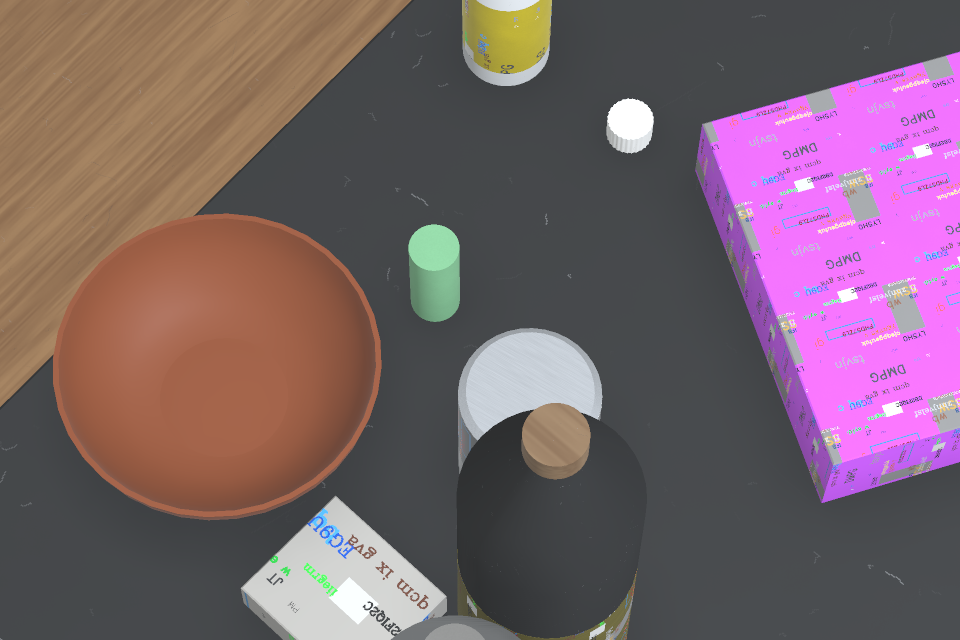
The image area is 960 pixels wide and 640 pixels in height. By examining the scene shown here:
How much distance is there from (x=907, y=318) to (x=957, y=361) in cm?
3.5

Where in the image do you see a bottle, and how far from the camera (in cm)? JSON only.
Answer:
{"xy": [550, 527], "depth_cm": 137.5}

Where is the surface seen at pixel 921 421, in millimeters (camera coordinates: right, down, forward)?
(233, 53, 1616)

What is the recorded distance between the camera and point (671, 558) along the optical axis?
164.8 centimetres

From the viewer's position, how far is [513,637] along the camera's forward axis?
54.44 inches

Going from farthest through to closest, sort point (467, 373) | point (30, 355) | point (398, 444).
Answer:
point (30, 355) > point (398, 444) > point (467, 373)

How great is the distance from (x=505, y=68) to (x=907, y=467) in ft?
1.059

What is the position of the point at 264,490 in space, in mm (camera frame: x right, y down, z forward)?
(-116, 91, 1645)

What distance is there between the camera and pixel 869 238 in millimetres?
1658

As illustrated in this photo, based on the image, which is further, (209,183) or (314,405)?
(209,183)

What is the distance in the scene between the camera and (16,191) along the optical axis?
2661 mm

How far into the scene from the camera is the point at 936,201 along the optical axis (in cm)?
166.7

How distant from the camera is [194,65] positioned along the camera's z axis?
271.0 cm

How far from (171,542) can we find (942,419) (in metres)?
0.417

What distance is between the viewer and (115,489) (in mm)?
1663

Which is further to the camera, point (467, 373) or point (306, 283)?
point (306, 283)

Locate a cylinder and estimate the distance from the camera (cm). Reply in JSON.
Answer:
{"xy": [434, 272], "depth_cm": 164.2}

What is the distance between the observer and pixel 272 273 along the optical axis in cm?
168.9

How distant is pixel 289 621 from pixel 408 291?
0.212m
